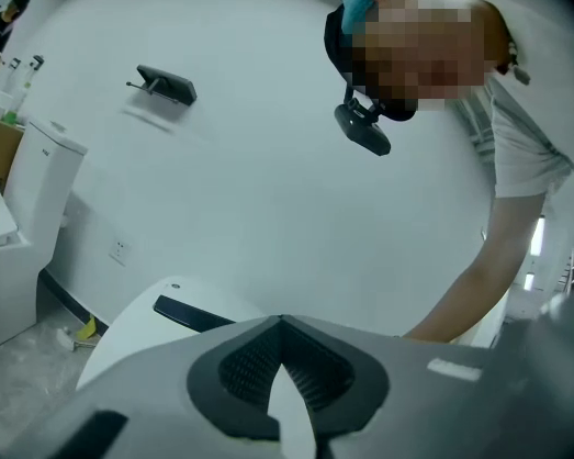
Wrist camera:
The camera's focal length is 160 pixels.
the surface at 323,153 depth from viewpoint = 631 mm
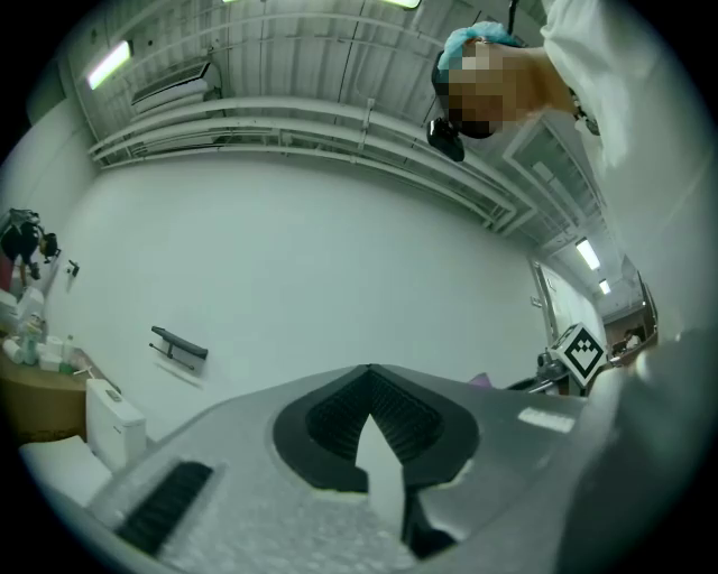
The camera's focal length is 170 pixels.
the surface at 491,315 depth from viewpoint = 1065 mm
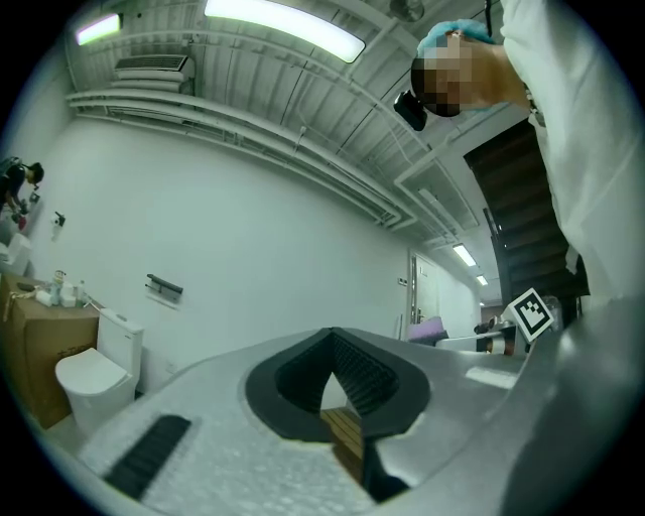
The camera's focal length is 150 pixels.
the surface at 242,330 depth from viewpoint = 1061 mm
